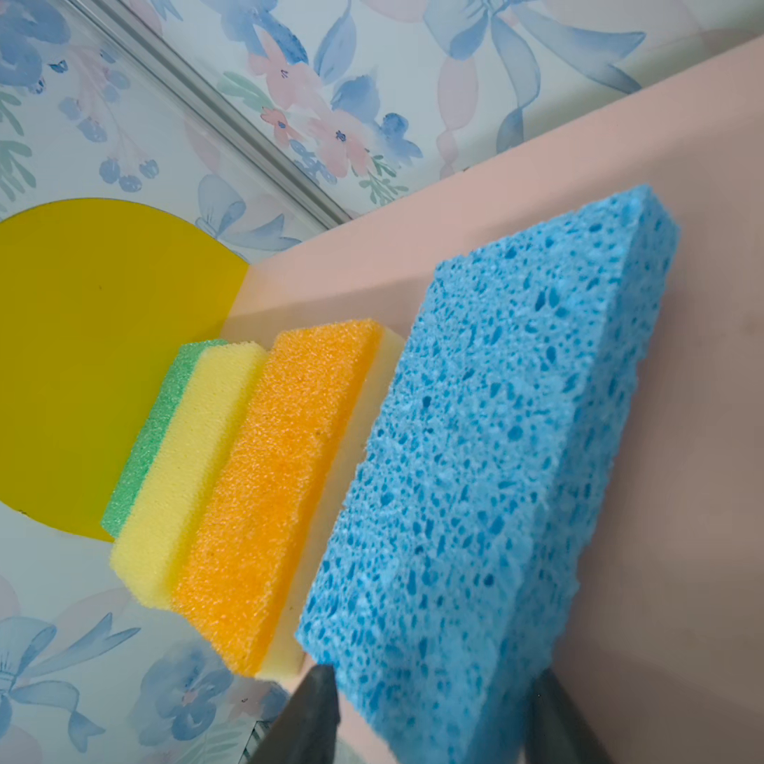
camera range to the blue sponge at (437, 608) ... 3.8 in
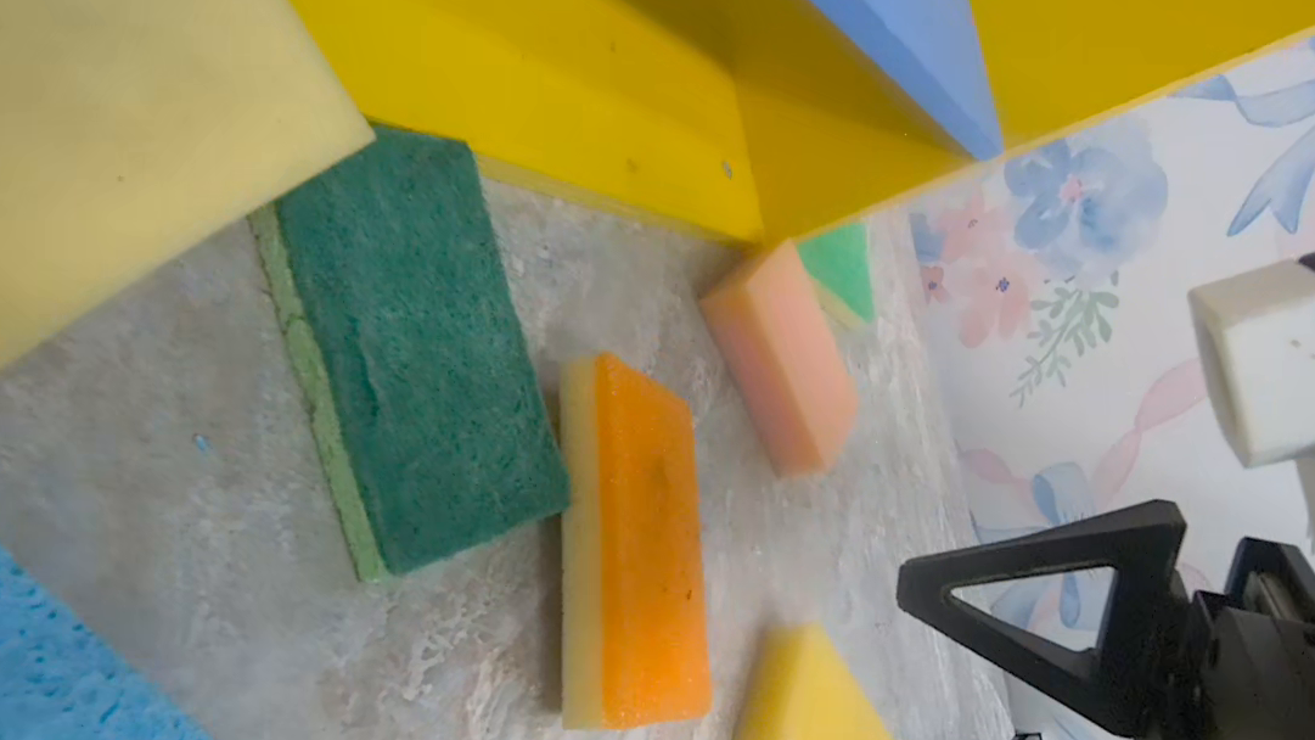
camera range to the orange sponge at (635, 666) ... 10.3 in
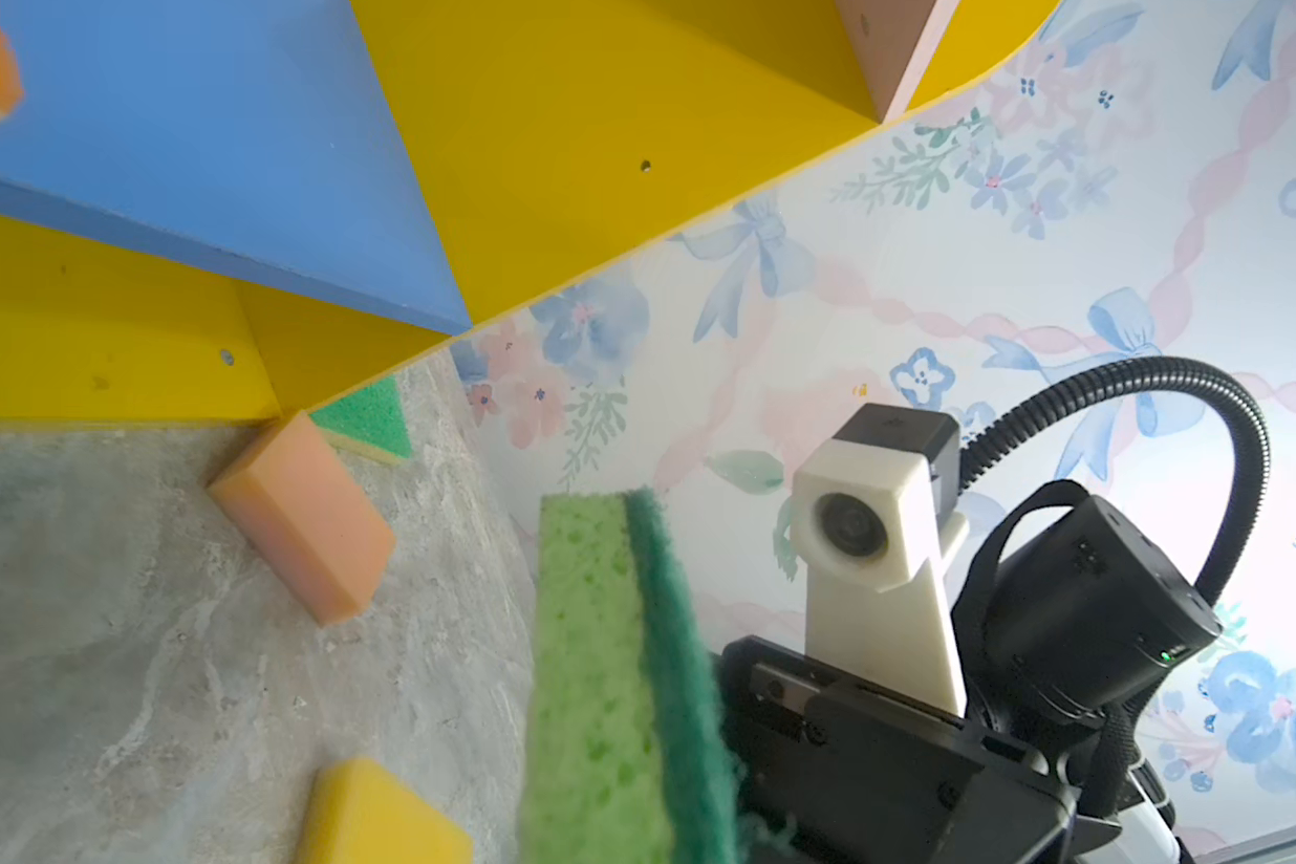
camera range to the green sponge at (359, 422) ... 19.8 in
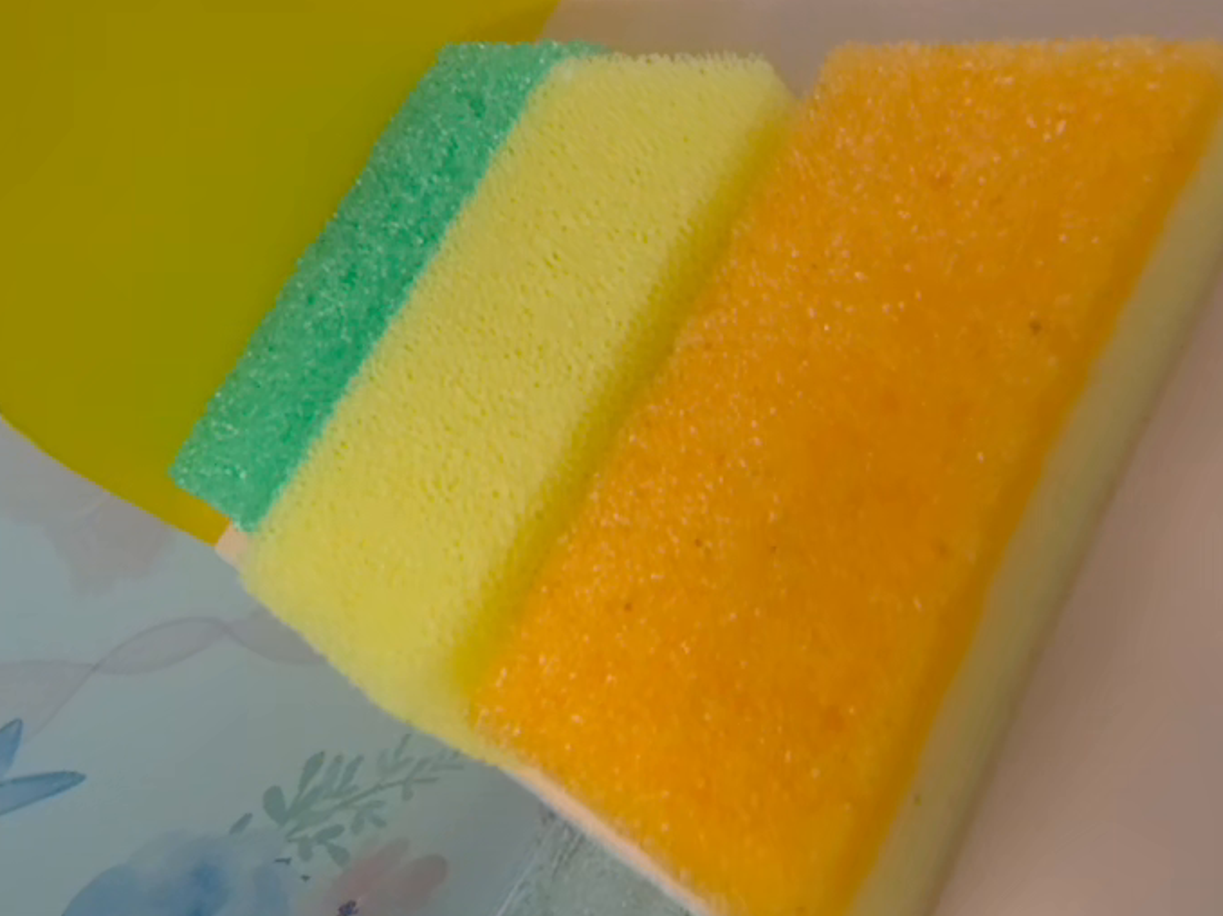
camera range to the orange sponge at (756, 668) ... 5.7 in
